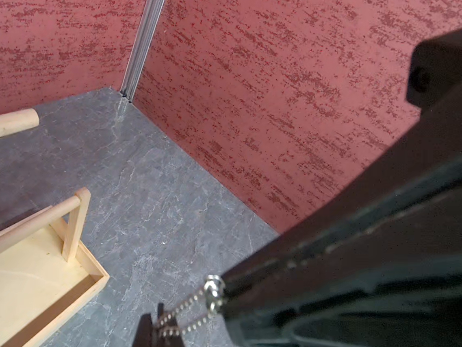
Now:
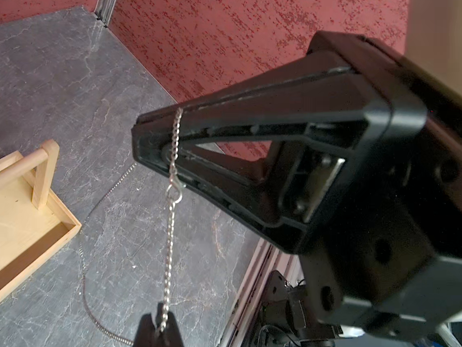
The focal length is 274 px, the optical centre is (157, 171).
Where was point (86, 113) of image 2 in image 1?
[113, 173]
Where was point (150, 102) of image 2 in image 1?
[172, 162]
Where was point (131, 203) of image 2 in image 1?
[157, 256]
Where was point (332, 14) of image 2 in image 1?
[335, 70]
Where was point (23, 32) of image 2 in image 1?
[60, 109]
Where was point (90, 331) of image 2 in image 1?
out of view
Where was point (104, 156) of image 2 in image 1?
[130, 212]
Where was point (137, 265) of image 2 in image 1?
hidden
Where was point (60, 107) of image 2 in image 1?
[90, 169]
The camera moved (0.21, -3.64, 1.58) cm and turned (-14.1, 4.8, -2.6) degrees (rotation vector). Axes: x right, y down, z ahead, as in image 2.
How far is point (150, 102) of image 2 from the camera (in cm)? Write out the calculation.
In image 1: (172, 162)
Lens distortion: small
With the camera's turn undone = (172, 162) rotated by (14.1, -4.8, 2.6) degrees = (151, 93)
Disparity in y = 93 - 102 = -9 px, too small to triangulate
Depth ≈ 67.6 cm
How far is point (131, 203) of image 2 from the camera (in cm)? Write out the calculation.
In image 1: (157, 256)
Lens distortion: small, but non-square pixels can throw off triangulation
Depth ≈ 51.7 cm
